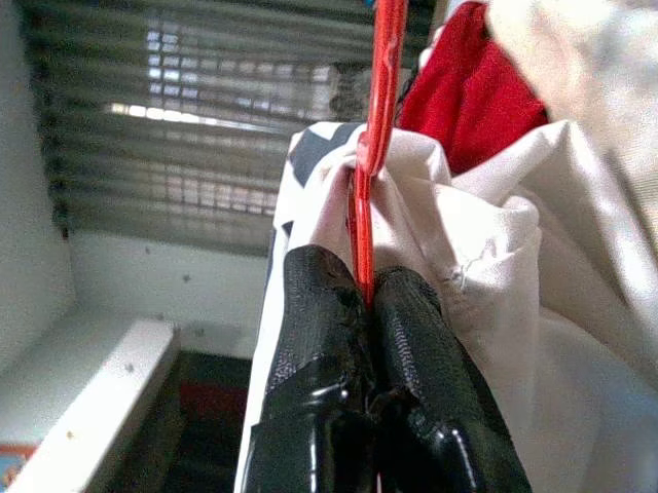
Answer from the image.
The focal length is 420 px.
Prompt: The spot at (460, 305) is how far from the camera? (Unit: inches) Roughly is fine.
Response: Approximately 4 inches.

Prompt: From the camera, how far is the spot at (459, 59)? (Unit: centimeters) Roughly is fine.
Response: Depth: 34 centimeters.

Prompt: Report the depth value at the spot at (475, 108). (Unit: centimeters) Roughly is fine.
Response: About 30 centimeters.

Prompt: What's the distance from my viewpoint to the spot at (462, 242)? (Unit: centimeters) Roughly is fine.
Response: Somewhere near 11 centimeters.

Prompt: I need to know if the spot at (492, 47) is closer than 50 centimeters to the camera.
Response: Yes

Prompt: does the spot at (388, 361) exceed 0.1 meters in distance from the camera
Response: No

